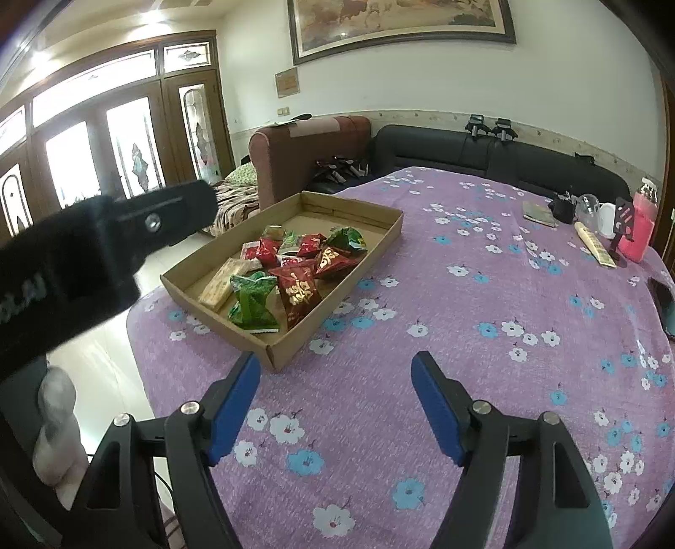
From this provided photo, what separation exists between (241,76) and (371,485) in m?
3.475

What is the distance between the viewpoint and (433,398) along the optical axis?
0.272 ft

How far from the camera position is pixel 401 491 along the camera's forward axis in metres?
0.120

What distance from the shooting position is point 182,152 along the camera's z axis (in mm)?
2339

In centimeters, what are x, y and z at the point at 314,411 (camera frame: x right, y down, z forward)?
(-1.6, 9.4, 17.6)

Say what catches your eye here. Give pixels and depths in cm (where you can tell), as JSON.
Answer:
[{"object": "dark red packet", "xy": [299, 291], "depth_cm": 24.3}, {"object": "pink bottle", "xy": [641, 228]}, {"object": "shallow cardboard tray", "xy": [338, 291], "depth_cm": 24.6}, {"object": "pale biscuit bar", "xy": [222, 285], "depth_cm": 28.3}, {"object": "green packet", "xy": [253, 304], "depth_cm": 23.6}]

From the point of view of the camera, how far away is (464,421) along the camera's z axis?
0.214 feet

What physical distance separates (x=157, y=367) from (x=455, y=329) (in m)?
0.299

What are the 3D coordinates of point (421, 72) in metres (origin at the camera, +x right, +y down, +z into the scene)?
(0.594, -1.483, 1.275)

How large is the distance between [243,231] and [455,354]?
1.088 feet

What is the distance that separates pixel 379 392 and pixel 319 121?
5.351ft

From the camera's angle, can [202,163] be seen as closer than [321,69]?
No

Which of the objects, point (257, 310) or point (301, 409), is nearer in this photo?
point (301, 409)

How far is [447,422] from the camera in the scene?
7.0 centimetres

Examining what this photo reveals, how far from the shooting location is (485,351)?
0.204 metres

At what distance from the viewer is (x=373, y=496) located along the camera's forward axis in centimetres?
11.9

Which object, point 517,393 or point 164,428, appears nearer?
point 164,428

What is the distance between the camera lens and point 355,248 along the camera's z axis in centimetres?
31.7
